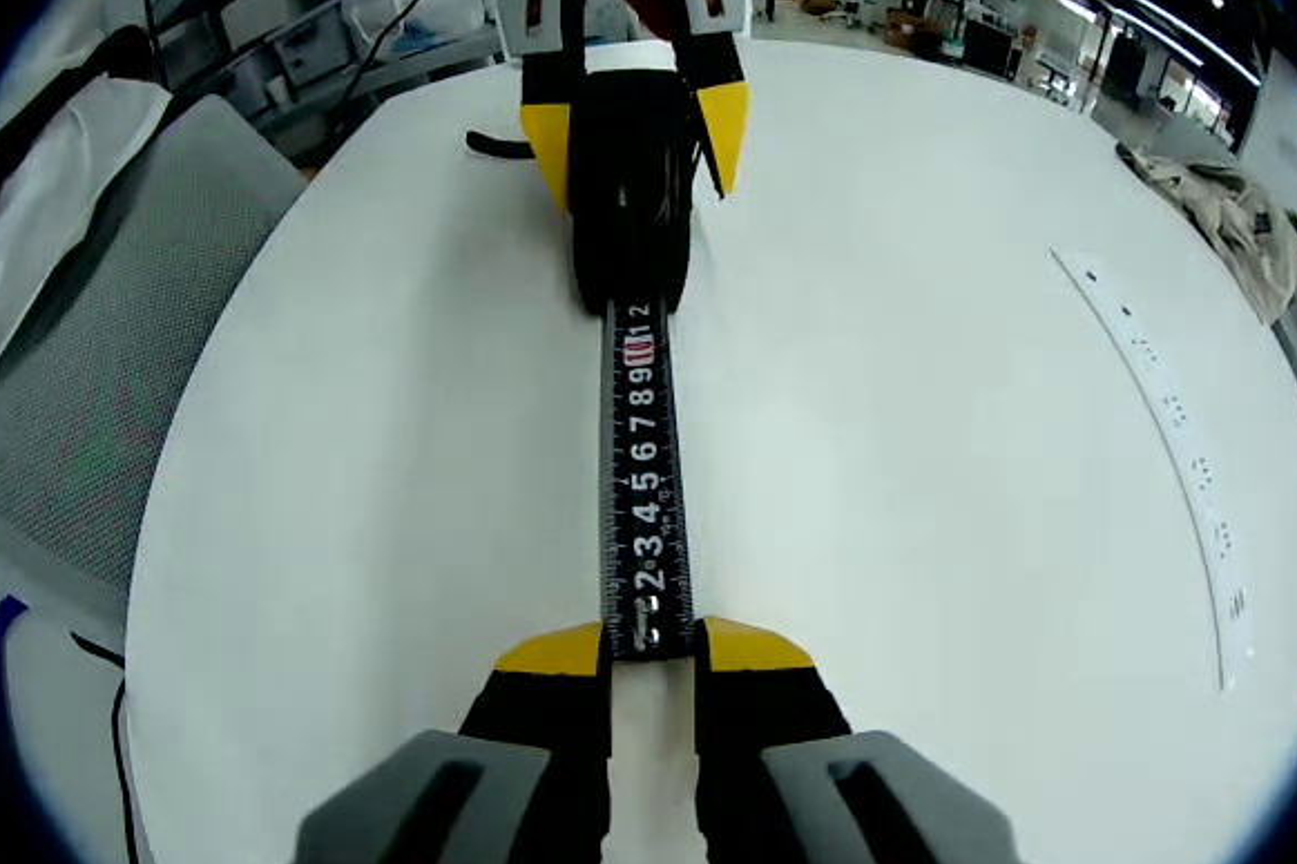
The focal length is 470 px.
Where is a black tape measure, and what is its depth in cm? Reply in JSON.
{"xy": [646, 615], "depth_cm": 11.3}
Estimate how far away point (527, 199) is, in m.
0.247
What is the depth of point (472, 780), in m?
0.046
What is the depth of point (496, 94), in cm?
37.6
